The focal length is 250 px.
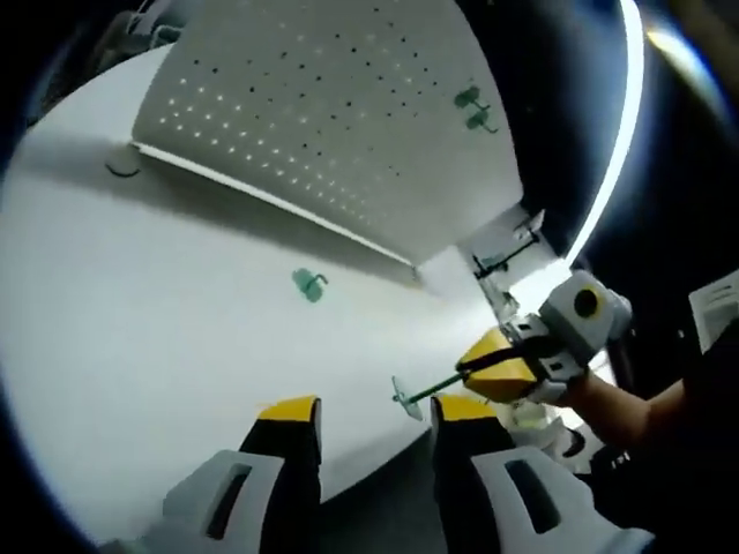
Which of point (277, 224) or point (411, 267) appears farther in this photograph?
point (411, 267)

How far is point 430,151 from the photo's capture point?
0.342 meters

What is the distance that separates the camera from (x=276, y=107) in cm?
20.8

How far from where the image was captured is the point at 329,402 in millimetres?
233

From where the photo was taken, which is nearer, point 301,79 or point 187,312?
point 187,312

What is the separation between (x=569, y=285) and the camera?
0.553ft

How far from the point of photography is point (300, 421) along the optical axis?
7.7 cm

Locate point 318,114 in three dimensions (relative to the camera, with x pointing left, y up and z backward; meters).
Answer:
(0.065, 0.198, -0.236)

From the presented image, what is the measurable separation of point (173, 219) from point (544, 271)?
19.359ft

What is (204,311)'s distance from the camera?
177 millimetres

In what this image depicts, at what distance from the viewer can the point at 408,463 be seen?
0.259m

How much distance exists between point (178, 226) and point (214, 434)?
0.195 metres

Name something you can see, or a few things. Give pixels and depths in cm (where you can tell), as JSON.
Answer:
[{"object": "white table", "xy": [139, 312]}, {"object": "white pegboard", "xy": [335, 104], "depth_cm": 23.0}]

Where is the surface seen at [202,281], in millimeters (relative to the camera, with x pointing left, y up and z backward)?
(158, 1, -187)

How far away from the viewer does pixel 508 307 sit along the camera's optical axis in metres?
3.559

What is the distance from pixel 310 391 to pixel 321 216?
0.929 ft

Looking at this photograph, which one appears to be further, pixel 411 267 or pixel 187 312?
pixel 411 267

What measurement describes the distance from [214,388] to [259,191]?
0.268m
